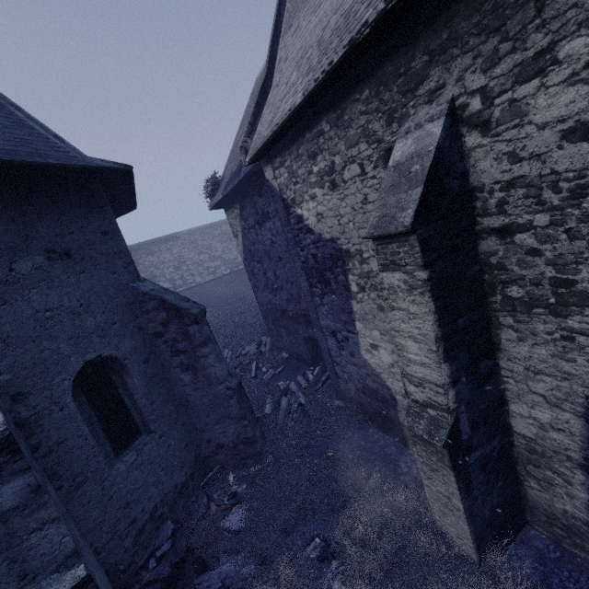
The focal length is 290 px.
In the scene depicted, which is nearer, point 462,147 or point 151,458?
point 462,147

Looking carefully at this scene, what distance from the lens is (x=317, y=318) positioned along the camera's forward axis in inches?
300

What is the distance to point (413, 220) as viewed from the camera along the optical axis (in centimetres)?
289

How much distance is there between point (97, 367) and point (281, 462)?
4.33 metres

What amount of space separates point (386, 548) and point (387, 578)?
49cm

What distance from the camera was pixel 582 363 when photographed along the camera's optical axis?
2992mm

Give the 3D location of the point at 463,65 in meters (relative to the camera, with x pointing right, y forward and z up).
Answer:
(1.67, 2.91, 2.26)

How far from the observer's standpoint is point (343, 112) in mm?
4398

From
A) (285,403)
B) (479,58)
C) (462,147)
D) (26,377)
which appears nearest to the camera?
(479,58)

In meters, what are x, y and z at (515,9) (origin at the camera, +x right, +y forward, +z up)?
(1.84, 2.45, 2.37)

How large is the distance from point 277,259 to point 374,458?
6.39m

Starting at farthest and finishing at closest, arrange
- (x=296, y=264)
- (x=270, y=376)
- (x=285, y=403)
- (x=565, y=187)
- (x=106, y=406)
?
(x=270, y=376) → (x=285, y=403) → (x=296, y=264) → (x=106, y=406) → (x=565, y=187)

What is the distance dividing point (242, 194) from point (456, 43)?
833cm

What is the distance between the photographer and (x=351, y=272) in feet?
18.7

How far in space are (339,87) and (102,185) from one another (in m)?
5.55

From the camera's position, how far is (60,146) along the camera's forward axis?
5.59 meters

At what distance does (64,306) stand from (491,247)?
20.8 ft

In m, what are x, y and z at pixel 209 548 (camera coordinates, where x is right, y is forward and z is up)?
(-1.52, 5.27, -4.54)

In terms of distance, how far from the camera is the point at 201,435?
6.80m

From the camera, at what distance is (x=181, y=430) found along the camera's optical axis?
651 centimetres

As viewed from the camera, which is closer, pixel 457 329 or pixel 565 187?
pixel 565 187

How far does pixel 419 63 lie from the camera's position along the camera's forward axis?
325 cm
